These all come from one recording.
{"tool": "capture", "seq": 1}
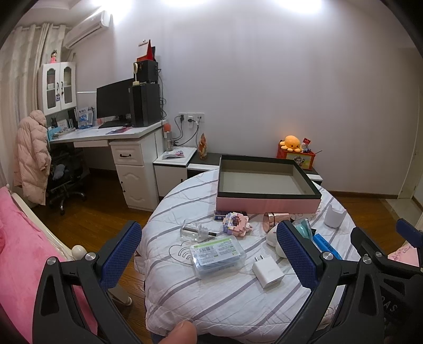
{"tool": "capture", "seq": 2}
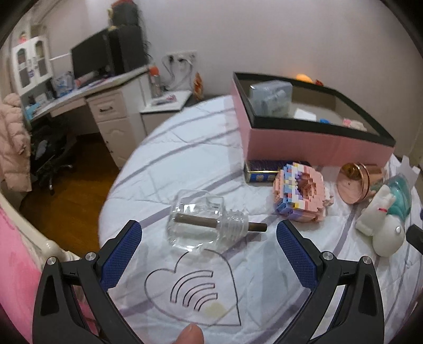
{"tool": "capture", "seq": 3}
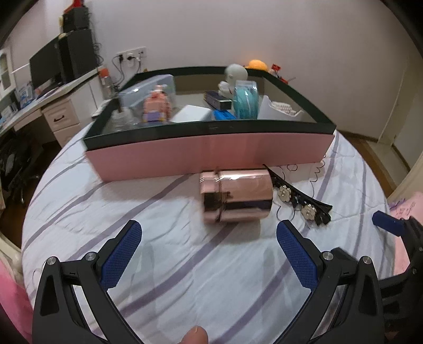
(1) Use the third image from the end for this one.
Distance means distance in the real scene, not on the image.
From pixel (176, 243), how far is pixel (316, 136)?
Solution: Best guess: 5.4 feet.
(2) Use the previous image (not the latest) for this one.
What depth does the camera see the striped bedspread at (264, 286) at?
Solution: Approximately 0.3 feet.
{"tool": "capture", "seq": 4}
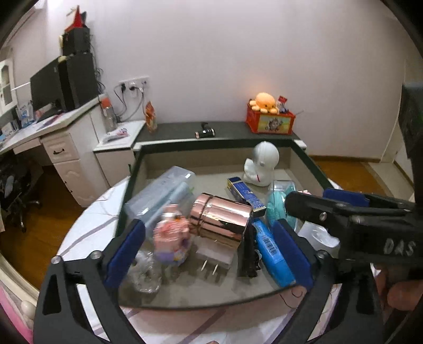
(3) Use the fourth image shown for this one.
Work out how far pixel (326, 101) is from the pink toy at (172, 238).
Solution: My estimate is 5.5 feet.
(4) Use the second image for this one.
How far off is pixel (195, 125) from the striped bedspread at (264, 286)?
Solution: roughly 0.7 feet
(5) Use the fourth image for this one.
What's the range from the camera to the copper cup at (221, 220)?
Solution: I'd estimate 0.5 feet.
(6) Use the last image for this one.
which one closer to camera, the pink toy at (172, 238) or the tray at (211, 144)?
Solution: The pink toy is closer.
